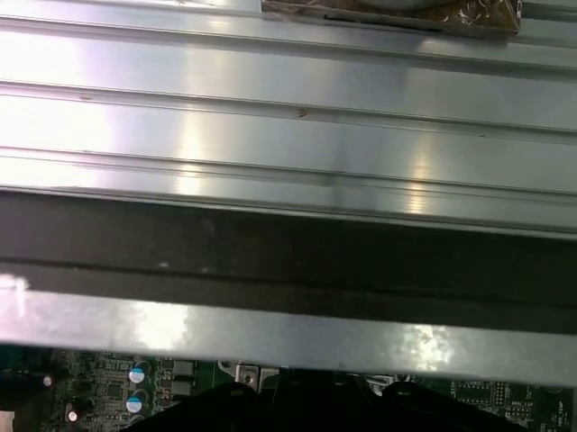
Q: Could you check which is nearer to the camera, the spot at pixel column 110, row 93 or the spot at pixel column 136, row 391?
[A] the spot at pixel column 110, row 93 [B] the spot at pixel column 136, row 391
A: B
Q: Not the pixel distance, the real one: how far is the spot at pixel column 558, row 91 from the spot at pixel column 101, row 396?
[A] 32.6 cm [B] 19.7 cm
A: A
Q: Looking at this photo, is the spot at pixel column 101, row 396 or the spot at pixel column 558, row 91 farther from where the picture was taken?
[A] the spot at pixel column 558, row 91 [B] the spot at pixel column 101, row 396
A: A
Q: please estimate depth for the spot at pixel column 329, row 17
[A] 36.5 cm [B] 22.2 cm
A: B
Q: So how far away from us is the spot at pixel column 354, row 57 in this picture?
[A] 22.4 cm [B] 14.4 cm [C] 9.2 cm [D] 35.1 cm
A: A
Q: Quick one: depth of the spot at pixel column 553, row 187?
[A] 6.9 cm [B] 3.8 cm [C] 12.5 cm [D] 22.8 cm
A: D
Q: How far would I have to move to get from the spot at pixel column 110, row 93 to the spot at pixel column 136, row 391 in a straight line?
[A] 17.5 cm [B] 25.8 cm [C] 38.0 cm [D] 11.9 cm
A: A
